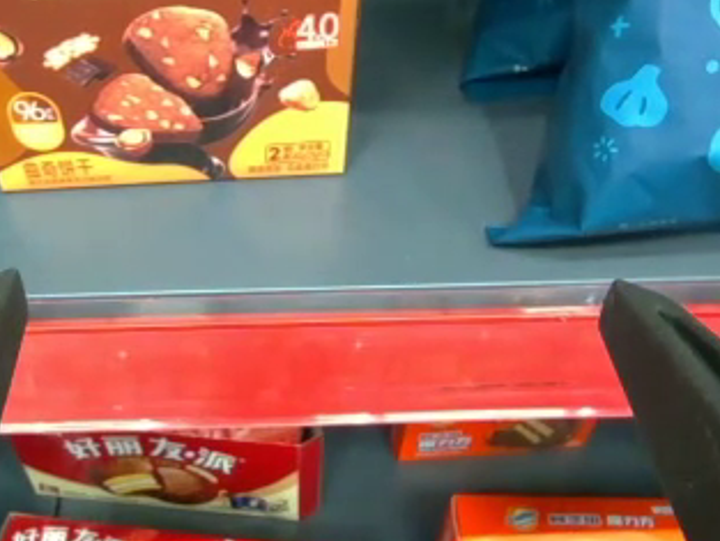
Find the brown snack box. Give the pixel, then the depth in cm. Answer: 136,35, 24.4 cm
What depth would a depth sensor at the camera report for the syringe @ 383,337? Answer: Not in frame
